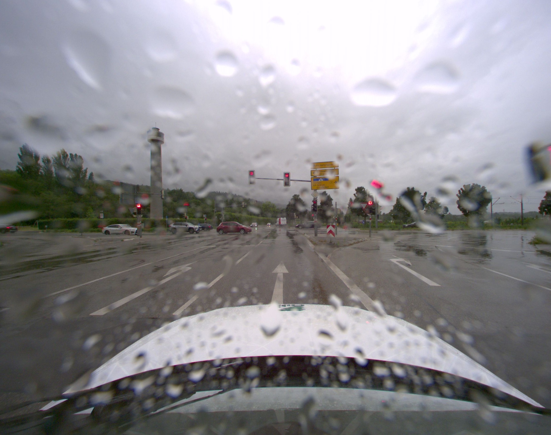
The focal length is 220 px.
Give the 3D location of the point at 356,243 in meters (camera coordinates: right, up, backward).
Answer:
(4.92, -1.53, -13.38)

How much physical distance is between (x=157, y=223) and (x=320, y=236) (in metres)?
54.8

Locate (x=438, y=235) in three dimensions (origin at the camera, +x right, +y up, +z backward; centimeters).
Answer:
(1612, -171, -2159)

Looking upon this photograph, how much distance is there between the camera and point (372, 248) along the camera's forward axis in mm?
12437

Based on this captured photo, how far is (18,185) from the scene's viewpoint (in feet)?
271

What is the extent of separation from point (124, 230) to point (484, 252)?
116ft

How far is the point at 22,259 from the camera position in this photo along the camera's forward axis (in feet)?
35.3

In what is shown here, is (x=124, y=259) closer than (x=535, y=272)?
No

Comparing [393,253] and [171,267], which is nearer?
[171,267]

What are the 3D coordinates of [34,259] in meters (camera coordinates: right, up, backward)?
(-11.19, -1.95, -10.83)

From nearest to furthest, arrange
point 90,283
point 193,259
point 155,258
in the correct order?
1. point 90,283
2. point 193,259
3. point 155,258

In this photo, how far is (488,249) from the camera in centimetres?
1200

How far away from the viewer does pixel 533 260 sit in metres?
8.48

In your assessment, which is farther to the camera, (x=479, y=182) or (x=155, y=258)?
(x=479, y=182)

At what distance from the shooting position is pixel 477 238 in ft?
59.0

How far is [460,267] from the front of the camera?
725cm

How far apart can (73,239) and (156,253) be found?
18175 millimetres

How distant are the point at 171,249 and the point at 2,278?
638cm

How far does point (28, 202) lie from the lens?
81.2 metres

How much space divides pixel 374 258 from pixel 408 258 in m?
1.31

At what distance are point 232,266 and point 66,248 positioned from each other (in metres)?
14.7

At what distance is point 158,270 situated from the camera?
712 centimetres

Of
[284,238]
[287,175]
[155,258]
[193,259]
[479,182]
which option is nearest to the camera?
[193,259]
